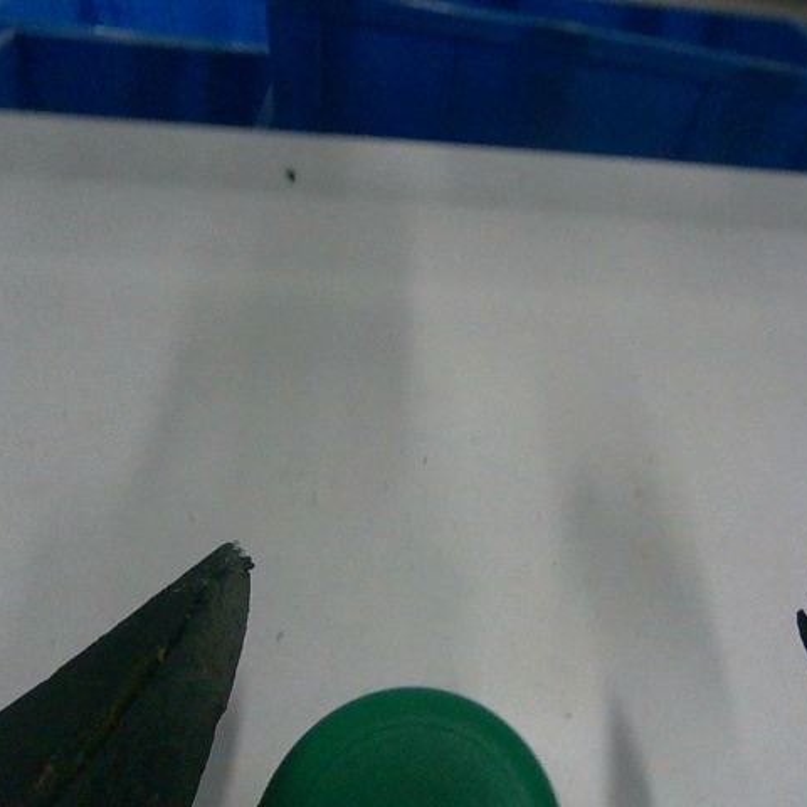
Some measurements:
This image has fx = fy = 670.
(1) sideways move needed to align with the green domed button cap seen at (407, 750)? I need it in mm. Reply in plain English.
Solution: The sideways correction needed to align the end effector with the green domed button cap seen at (407, 750) is 16 millimeters to the left.
